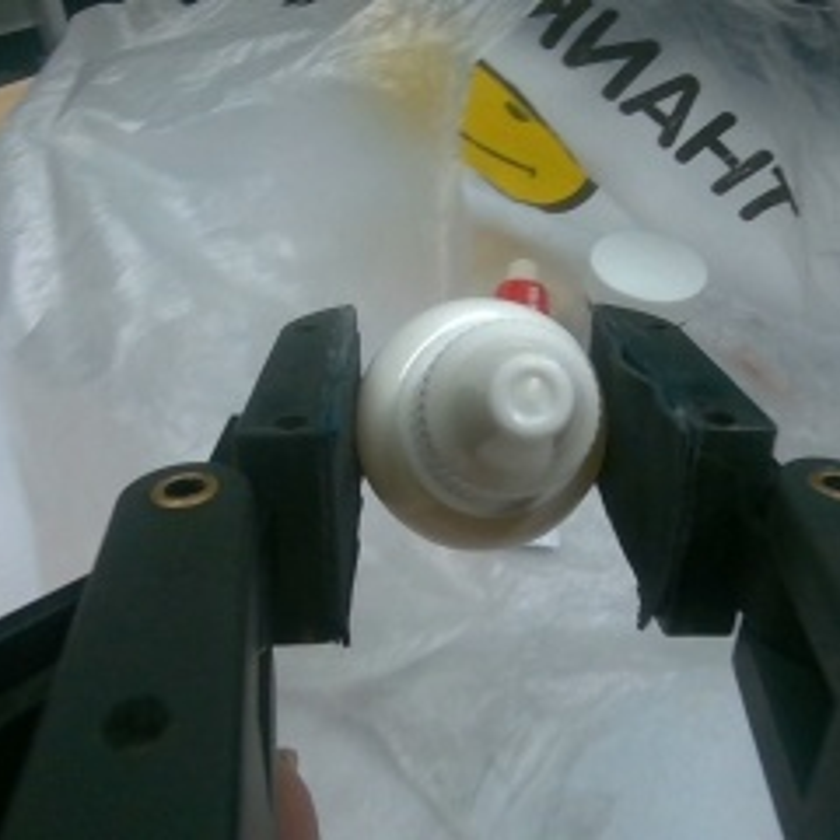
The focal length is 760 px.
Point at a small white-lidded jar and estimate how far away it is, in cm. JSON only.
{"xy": [477, 404], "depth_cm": 9.0}
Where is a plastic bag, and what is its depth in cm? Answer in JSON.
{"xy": [236, 190], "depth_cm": 18.7}
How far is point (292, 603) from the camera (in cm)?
8.4
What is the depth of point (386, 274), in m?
0.187
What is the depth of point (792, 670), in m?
0.075
